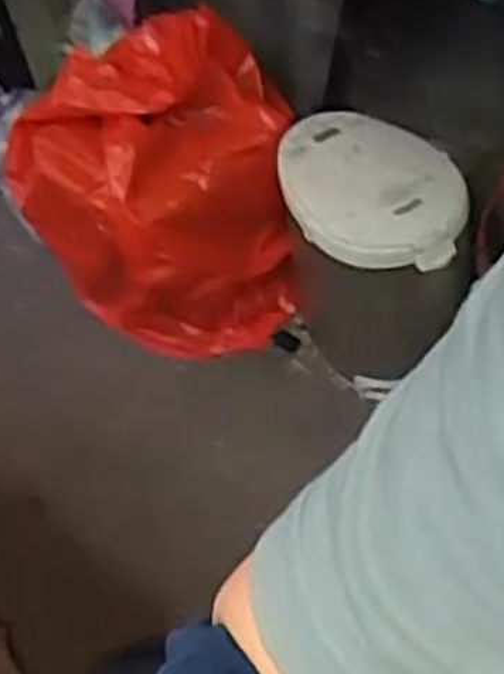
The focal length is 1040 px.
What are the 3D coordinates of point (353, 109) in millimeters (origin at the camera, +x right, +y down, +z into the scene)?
(141, -303, 1472)

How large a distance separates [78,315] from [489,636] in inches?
56.98

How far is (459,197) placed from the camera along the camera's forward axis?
4.404 feet

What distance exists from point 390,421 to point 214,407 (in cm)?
125.5

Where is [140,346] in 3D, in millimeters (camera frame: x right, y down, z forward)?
(-165, 18, 1630)

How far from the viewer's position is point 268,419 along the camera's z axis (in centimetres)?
149.4

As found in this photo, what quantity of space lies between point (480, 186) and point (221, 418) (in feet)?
1.693

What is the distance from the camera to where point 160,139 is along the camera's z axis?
1.475 meters

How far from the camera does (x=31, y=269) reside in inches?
67.19

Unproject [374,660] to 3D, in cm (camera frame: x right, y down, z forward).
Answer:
(3.1, 8.2, 25.6)

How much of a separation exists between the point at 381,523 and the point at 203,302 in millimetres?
1326

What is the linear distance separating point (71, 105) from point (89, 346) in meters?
0.345

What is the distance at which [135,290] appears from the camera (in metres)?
1.543

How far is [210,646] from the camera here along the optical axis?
29.7cm

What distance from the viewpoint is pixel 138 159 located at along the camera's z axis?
1.459 m

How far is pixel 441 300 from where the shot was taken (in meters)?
1.287

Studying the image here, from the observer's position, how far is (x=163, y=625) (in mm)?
1260

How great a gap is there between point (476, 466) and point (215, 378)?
1308mm
